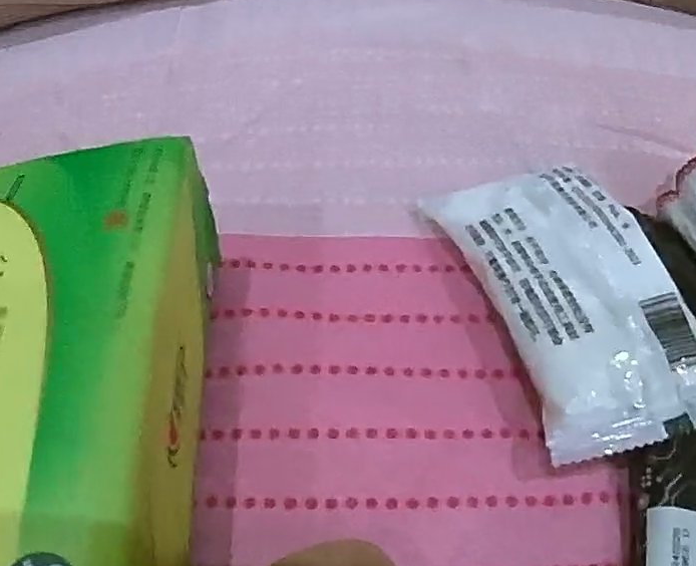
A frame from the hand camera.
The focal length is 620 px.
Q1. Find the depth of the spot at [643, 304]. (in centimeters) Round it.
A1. I'd estimate 15 centimeters.

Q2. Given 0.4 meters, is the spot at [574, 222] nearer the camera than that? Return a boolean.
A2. True

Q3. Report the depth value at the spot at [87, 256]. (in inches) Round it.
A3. 5 inches, roughly.

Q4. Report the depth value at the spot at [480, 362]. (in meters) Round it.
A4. That's 0.18 meters.

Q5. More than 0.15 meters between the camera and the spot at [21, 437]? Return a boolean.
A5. False

